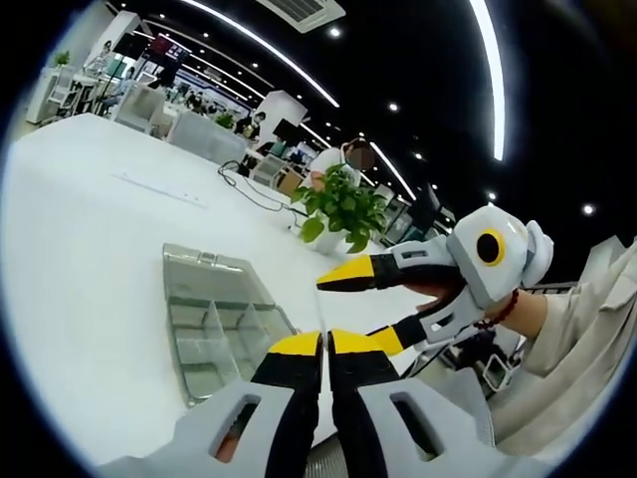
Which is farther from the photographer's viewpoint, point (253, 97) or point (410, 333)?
point (253, 97)

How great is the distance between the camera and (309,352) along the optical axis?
8.3 centimetres

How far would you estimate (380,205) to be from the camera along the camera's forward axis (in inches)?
29.22

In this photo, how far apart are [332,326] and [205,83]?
22.867 ft

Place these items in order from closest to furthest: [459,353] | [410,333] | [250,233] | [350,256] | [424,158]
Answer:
1. [410,333]
2. [250,233]
3. [350,256]
4. [459,353]
5. [424,158]

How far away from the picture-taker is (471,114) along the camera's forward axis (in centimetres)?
213.8

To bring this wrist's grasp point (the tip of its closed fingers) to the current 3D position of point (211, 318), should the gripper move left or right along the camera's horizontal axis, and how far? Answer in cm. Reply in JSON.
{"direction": "left", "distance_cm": 13.2}

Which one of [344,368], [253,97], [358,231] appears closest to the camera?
[344,368]

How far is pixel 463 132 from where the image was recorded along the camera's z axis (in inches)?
105.12

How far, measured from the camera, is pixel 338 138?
5813mm

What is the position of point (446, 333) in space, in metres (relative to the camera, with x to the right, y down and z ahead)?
(0.094, 0.073, 0.130)

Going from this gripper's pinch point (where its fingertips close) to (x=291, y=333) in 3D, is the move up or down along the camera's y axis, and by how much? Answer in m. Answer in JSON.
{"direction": "down", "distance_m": 0.068}

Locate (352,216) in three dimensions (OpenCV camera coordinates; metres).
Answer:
(0.098, -0.074, 0.705)

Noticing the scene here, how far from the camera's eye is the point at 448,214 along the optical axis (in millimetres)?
5262

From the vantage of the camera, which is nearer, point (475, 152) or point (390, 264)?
point (390, 264)

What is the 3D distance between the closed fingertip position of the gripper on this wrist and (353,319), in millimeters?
403

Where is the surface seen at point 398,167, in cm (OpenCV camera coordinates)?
(210.8, -199.6, 543.4)

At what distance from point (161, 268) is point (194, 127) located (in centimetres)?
100.7

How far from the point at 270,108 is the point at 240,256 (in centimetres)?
571.1

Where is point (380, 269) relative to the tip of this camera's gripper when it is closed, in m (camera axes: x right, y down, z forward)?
(0.042, -0.034, 0.047)

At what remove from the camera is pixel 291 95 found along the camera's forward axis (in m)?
4.799

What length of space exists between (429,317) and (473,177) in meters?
4.789

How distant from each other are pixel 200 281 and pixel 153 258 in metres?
0.095

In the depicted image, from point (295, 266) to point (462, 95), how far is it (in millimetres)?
3214

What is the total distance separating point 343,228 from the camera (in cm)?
73.4

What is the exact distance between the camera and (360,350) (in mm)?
80

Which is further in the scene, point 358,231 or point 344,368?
point 358,231
